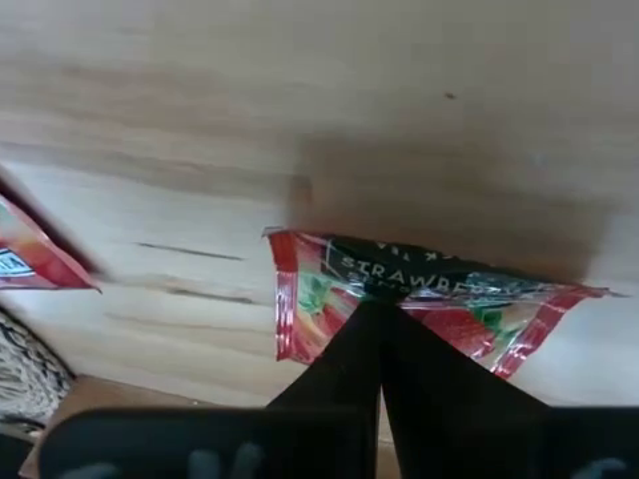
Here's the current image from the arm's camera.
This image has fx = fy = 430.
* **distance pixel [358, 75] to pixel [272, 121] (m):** 0.018
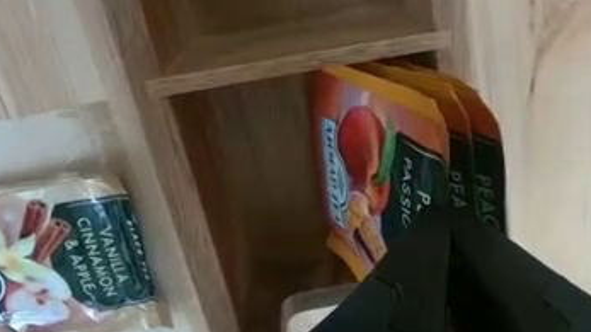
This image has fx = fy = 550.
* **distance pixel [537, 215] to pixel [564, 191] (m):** 0.014
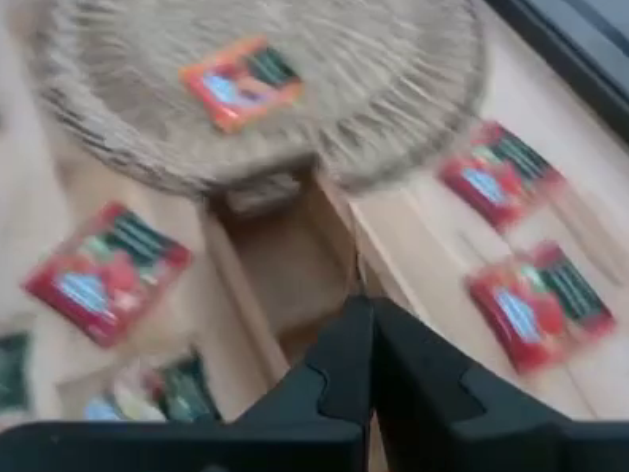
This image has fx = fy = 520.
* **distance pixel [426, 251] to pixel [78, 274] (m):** 0.215
